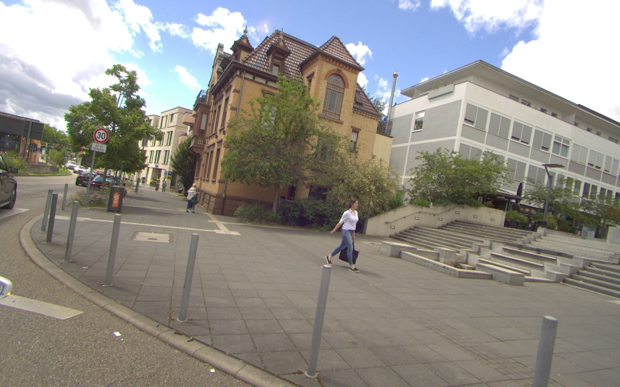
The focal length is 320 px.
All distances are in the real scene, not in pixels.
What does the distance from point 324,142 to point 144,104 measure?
10.5 metres

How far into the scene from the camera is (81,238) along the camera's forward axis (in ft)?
23.4

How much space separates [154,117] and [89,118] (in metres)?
60.3

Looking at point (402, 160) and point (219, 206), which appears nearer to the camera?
point (219, 206)

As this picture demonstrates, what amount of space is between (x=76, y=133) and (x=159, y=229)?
8.54m

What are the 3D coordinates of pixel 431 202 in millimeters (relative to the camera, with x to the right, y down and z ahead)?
(8995, 30, 23917)

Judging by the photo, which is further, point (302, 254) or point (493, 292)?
point (302, 254)

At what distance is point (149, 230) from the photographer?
32.0ft

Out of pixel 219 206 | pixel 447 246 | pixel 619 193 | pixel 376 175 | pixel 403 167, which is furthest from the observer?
pixel 619 193

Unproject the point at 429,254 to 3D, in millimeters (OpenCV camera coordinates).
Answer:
(4717, 2016, 12745)

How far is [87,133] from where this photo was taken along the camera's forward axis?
1306 centimetres

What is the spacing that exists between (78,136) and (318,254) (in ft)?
43.7

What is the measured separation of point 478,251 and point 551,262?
258 centimetres

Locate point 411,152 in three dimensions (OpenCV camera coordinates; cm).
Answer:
(1012, -484, 3205)

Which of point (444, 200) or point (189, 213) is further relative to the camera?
point (444, 200)

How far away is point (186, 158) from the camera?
31574 mm

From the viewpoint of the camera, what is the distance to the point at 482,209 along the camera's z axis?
2129 cm

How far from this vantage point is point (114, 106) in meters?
14.1

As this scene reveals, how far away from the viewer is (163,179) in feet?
190

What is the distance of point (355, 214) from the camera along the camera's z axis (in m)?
7.83

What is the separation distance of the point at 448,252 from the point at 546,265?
10.6ft

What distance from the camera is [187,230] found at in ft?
36.3

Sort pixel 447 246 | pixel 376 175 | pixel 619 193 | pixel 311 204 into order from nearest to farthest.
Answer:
1. pixel 447 246
2. pixel 311 204
3. pixel 376 175
4. pixel 619 193
